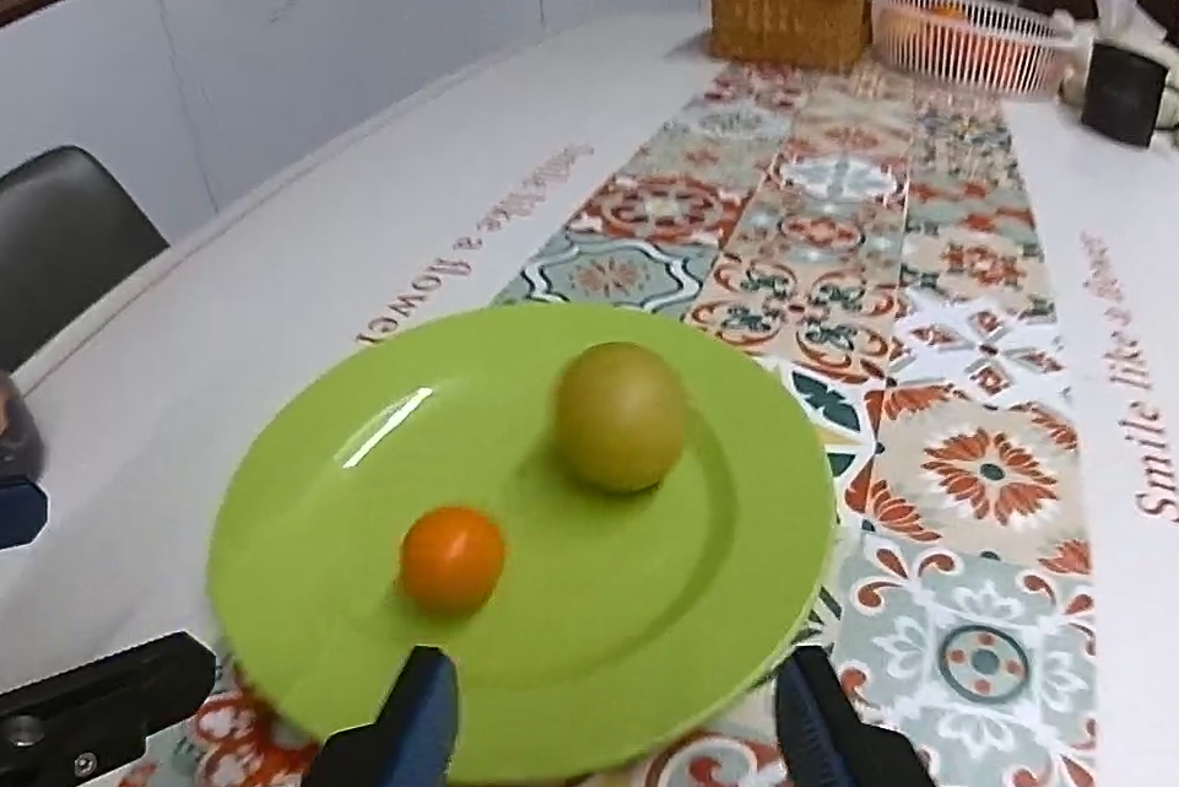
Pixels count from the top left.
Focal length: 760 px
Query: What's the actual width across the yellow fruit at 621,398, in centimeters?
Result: The true width of the yellow fruit at 621,398 is 4.3cm.
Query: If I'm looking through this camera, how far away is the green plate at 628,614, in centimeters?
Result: From the viewpoint of this photo, the green plate at 628,614 is 23.2cm away.
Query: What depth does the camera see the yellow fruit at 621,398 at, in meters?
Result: Measured from the camera, the yellow fruit at 621,398 is 0.243m away.
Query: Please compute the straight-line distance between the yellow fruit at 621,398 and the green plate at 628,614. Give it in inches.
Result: The yellow fruit at 621,398 and the green plate at 628,614 sit about 2.7in from each other.
